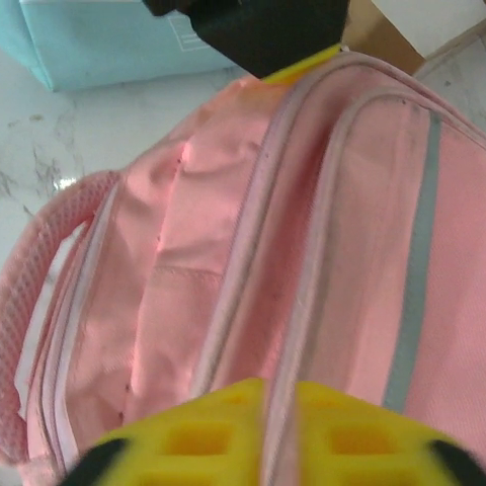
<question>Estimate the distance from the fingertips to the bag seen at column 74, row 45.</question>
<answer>Around 0.253 meters to the bag seen at column 74, row 45.</answer>
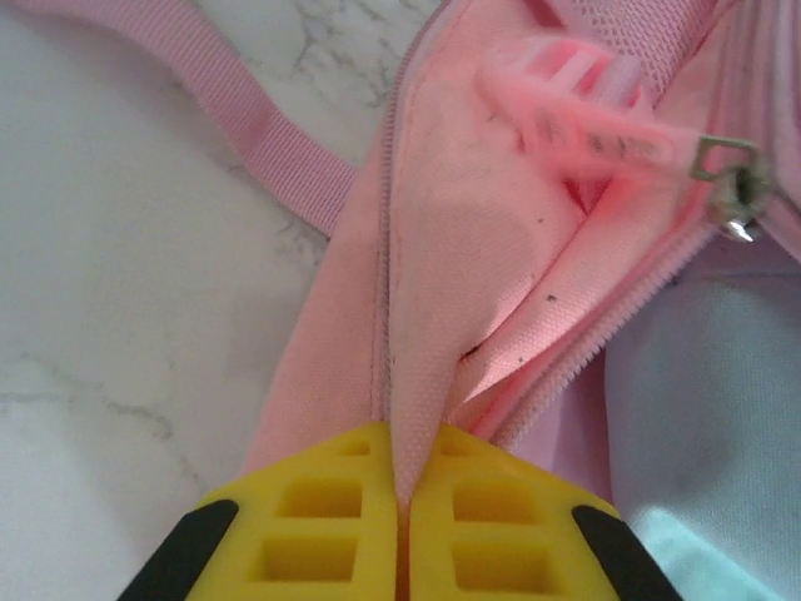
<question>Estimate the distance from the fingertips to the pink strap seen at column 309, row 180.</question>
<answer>Around 0.094 meters to the pink strap seen at column 309, row 180.</answer>
